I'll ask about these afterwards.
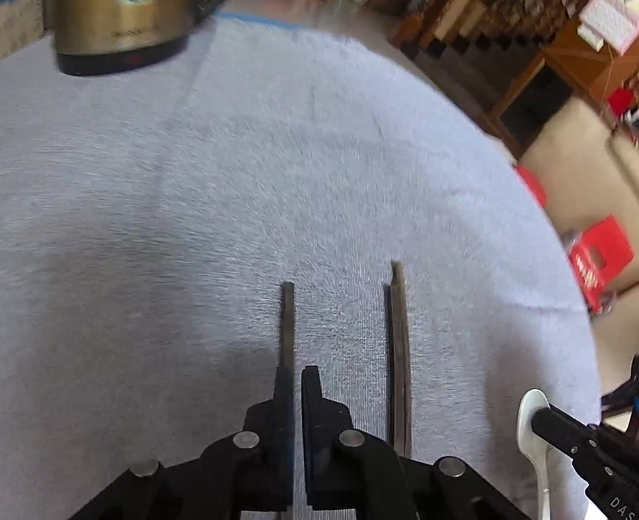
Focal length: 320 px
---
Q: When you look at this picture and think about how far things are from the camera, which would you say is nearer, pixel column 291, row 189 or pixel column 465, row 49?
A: pixel column 291, row 189
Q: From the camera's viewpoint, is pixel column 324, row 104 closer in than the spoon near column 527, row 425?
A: no
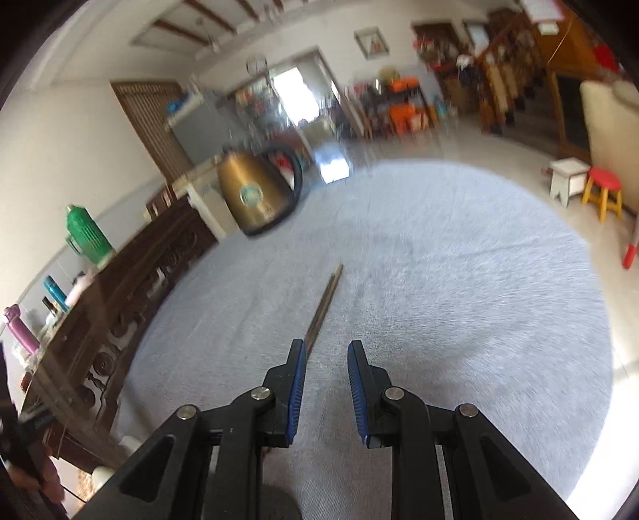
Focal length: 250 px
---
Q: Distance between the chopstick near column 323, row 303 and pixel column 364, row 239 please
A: 13.3 centimetres
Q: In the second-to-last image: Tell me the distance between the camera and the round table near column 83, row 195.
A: 16.0 centimetres
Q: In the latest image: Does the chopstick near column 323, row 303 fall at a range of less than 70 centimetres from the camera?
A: yes
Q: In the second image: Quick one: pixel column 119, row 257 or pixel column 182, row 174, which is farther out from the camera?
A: pixel column 182, row 174
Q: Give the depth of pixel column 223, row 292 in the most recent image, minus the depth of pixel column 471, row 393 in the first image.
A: 27.8 centimetres
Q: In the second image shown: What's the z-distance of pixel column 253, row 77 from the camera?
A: 319.1 centimetres
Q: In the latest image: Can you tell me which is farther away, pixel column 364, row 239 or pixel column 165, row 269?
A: pixel column 165, row 269
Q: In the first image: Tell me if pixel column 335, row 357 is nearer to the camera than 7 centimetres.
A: no
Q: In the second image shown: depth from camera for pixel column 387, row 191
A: 47.2 centimetres
